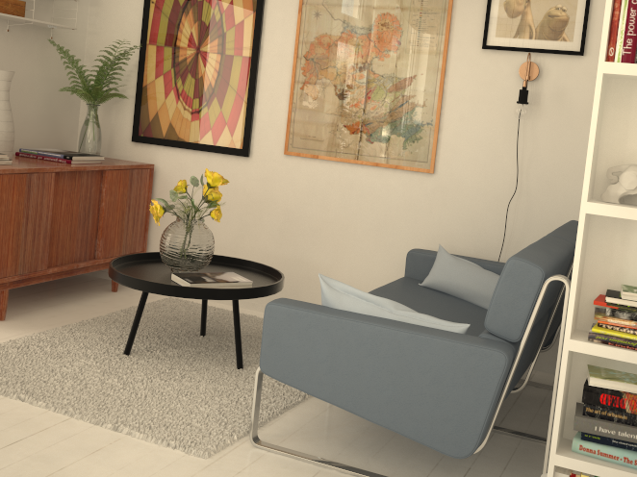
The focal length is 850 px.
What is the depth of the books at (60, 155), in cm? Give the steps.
Opposite edges: (18, 150), (102, 160)
True size: about 45.6 cm
Size in pixels = sqrt((102 - 18)^2 + (160 - 150)^2) = 85 px
Depth = focal length * true size / size in pixels = 850 * 45.6 / 85 = 456.0 cm
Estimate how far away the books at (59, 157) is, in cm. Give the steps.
Opposite edges: (17, 152), (102, 161)
True size: about 46.0 cm
Size in pixels = sqrt((102 - 17)^2 + (161 - 152)^2) = 85 px
Depth = focal length * true size / size in pixels = 850 * 46.0 / 85 = 460.0 cm
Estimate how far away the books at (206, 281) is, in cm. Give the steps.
Opposite edges: (172, 281), (250, 279)
True size: about 33.0 cm
Size in pixels = sqrt((250 - 172)^2 + (281 - 279)^2) = 78 px
Depth = focal length * true size / size in pixels = 850 * 33.0 / 78 = 359.6 cm
